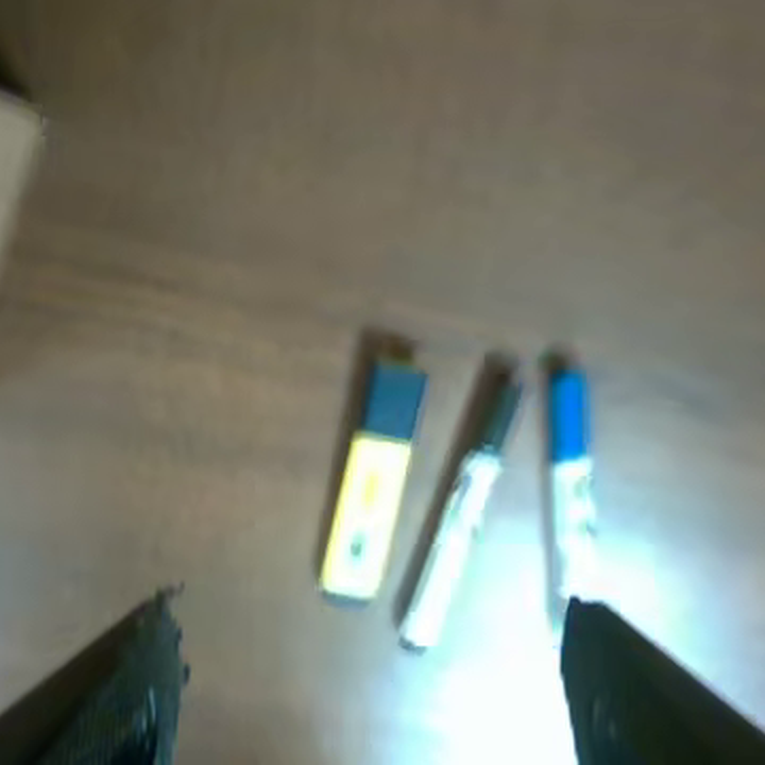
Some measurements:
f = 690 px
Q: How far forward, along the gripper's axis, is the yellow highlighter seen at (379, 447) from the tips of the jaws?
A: approx. 0.186 meters
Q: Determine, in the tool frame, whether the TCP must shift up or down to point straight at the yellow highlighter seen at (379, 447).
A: down
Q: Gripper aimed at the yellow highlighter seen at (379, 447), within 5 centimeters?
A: no
